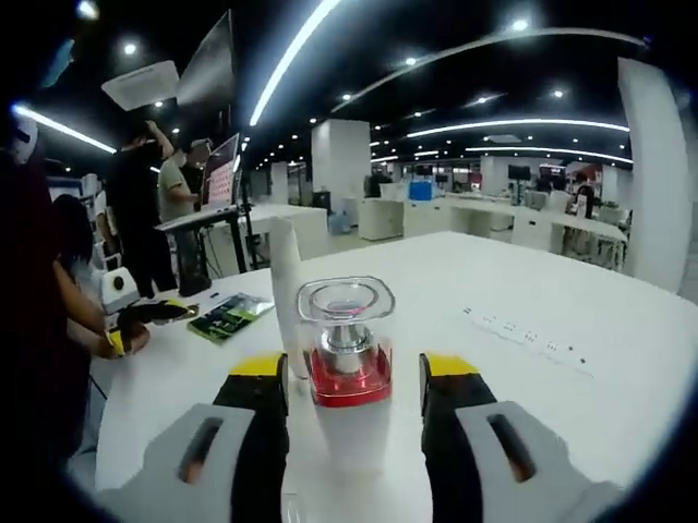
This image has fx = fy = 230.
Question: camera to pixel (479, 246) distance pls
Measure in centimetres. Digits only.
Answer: 74.4

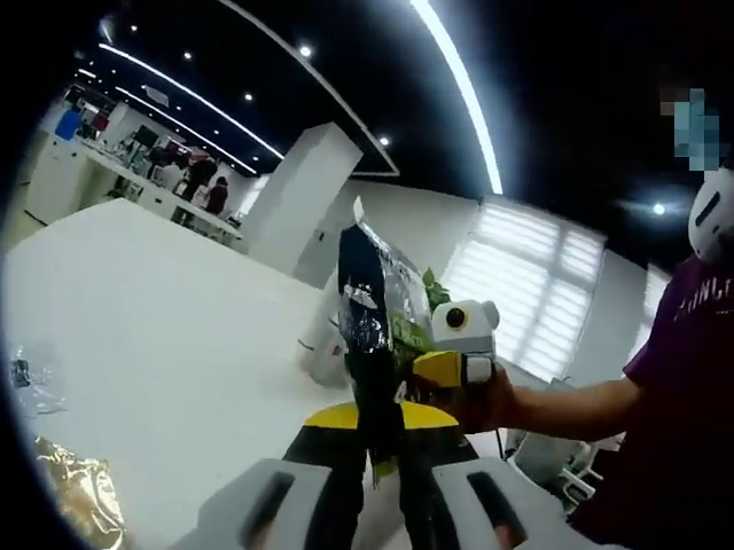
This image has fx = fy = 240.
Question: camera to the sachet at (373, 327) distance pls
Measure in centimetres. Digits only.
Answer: 9.0

